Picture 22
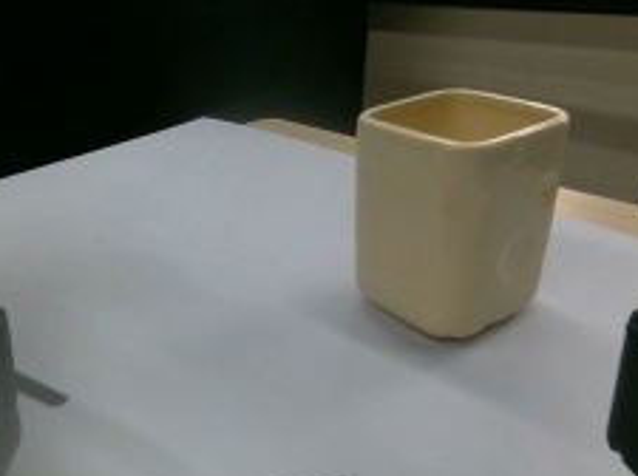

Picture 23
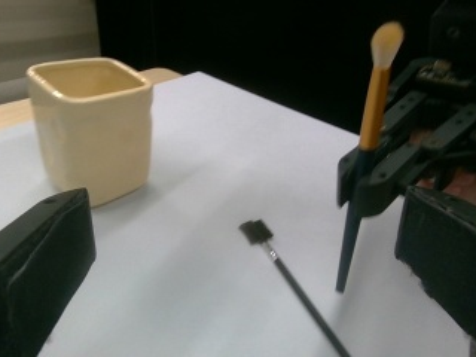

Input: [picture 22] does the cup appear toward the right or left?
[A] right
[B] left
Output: A
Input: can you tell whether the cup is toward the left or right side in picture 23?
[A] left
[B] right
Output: A
